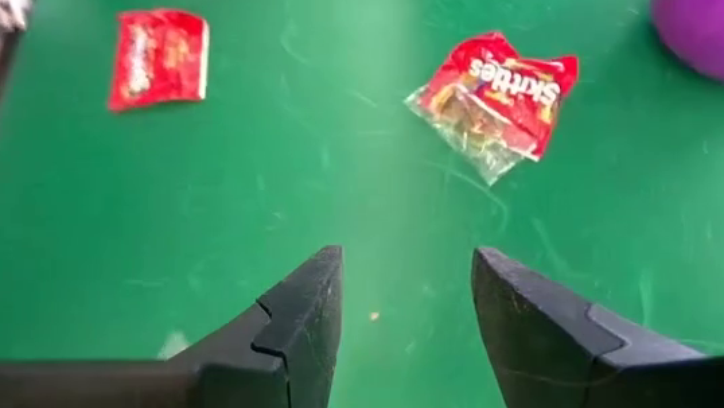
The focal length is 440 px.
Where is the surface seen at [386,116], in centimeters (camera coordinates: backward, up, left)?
(-28.9, 5.8, -1.7)

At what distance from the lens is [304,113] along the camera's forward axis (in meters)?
0.30

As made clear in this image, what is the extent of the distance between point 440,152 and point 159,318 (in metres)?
0.20

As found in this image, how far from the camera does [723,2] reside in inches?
8.06

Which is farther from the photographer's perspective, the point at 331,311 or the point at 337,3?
the point at 337,3

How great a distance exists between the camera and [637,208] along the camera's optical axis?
0.24m

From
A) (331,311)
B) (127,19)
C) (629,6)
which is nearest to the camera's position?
(331,311)

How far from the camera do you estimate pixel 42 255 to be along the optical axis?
298mm

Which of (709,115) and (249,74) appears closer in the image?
(709,115)

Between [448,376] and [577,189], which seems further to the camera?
[577,189]

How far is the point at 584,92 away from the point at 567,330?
0.25 meters

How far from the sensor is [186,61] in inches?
12.75

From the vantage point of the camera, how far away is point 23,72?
357mm

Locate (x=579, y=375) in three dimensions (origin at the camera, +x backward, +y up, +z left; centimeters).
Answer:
(-6.2, -2.5, -3.1)

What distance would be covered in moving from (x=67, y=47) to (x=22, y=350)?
233 mm

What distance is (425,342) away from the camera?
0.24 m

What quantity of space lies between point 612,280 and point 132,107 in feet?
1.11

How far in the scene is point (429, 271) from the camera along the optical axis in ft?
0.83

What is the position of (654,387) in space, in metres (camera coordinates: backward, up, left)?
(-0.048, -0.020, -0.033)

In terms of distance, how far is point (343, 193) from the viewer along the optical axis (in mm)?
277

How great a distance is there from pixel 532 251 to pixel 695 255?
8.6 centimetres

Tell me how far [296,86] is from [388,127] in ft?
0.24

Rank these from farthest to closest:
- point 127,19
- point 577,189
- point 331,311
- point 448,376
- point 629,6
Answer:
point 127,19 → point 629,6 → point 577,189 → point 448,376 → point 331,311
